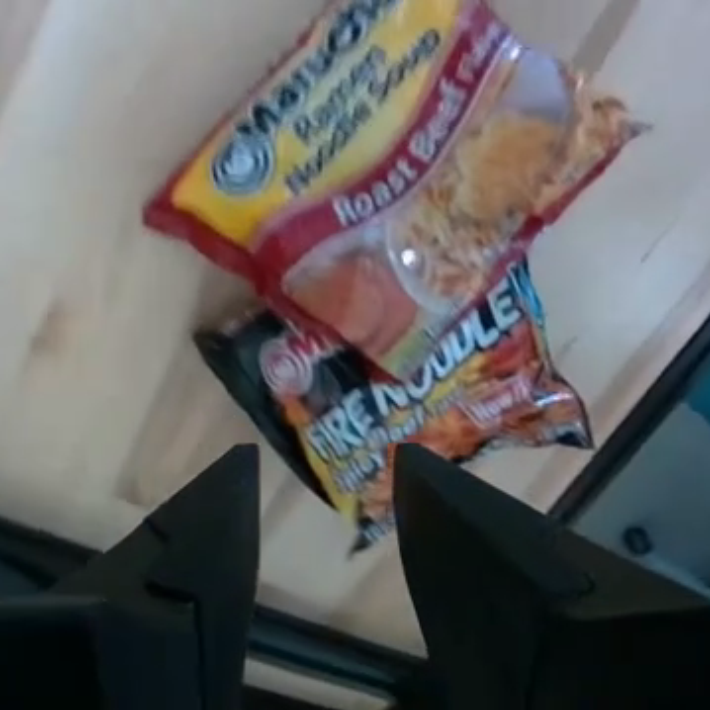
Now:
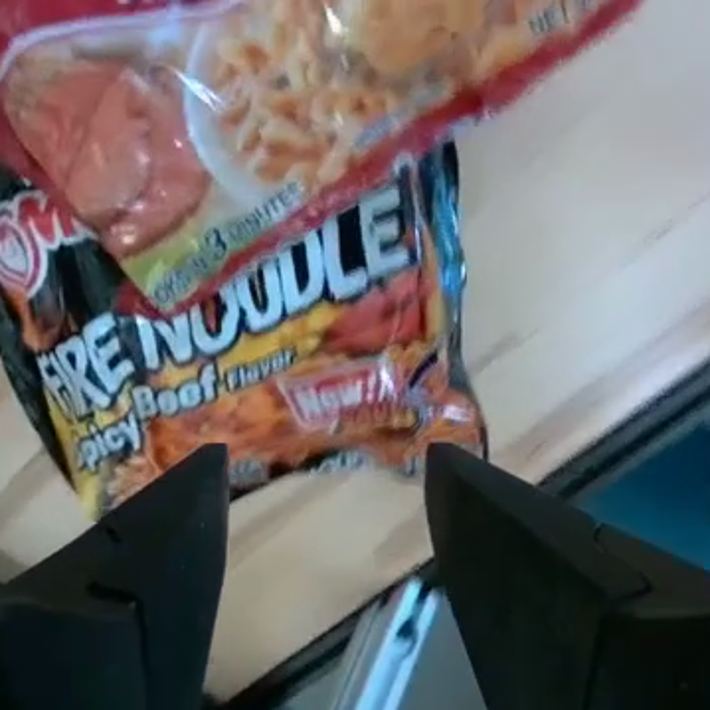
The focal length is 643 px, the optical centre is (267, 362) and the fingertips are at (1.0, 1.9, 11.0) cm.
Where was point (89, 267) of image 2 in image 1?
[343, 366]
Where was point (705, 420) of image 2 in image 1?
out of view
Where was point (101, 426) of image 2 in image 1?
[358, 459]
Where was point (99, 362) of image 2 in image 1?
[355, 420]
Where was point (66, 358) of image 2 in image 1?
[331, 423]
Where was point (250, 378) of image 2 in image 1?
[444, 406]
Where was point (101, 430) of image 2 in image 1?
[358, 461]
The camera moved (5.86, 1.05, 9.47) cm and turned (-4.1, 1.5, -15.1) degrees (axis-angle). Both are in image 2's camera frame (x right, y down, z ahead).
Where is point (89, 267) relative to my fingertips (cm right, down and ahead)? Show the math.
In image 1: (343, 366)
Lens distortion: small
With the camera's turn undone = (343, 366) rotated by (4.1, -1.5, 15.1) degrees = (329, 338)
Parallax in x = 329 - 89 = 240 px
Pixels from centre = 329 - 267 = 62 px
Depth = (focal length * move right - pixels from centre * move ahead) / parallax = (643 * 5.86 - 62 * 9.47) / 240 = (3767.98 - 587.14) / 240 = 3180.84 / 240 = 13.3 cm
Right of the camera = (x - centre x) * depth / focal length = (89 - 267) * 13.3 / 643 = -3.7 cm
Down from the camera = (y - centre y) * depth / focal length = (267 - 362) * 13.3 / 643 = -2.0 cm
Offset = (right, down, depth) - fingertips = (-3.7, -2.0, 13.3) - (1.0, 1.9, 11.0) = (-4.7, -3.9, 2.3) cm
If I closed now, would that point be between the fingertips? no
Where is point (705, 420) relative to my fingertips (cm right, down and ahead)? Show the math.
In image 1: out of view, so can't triangulate
Depth by eye: about 22.4 cm
Right of the camera = (x - centre x) * depth / focal length = (705 - 267) * 22.4 / 643 = 15.3 cm
Down from the camera = (y - centre y) * depth / focal length = (420 - 362) * 22.4 / 643 = 2.0 cm
Offset = (right, down, depth) - fingertips = (15.3, 2.0, 22.4) - (1.0, 1.9, 11.0) = (14.3, 0.1, 11.4) cm
If I closed now, would that point be between the fingertips? no
